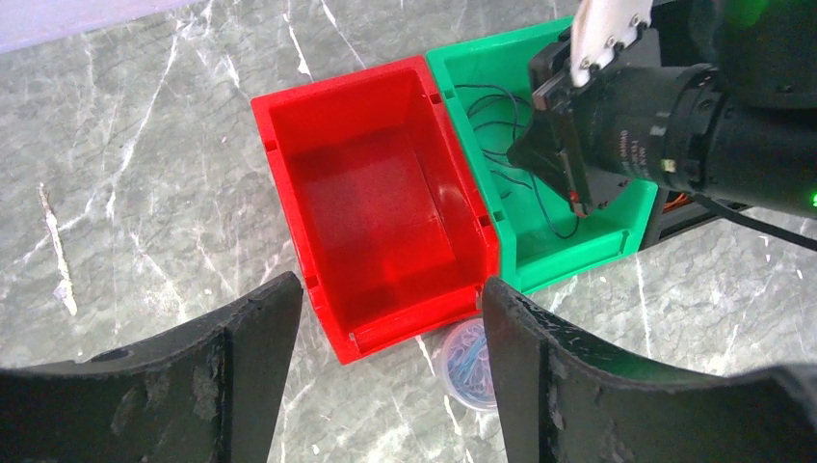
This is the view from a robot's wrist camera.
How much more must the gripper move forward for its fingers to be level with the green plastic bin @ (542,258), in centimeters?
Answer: 9.6 cm in the pointing direction.
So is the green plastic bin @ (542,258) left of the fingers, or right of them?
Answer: Confirmed: right.
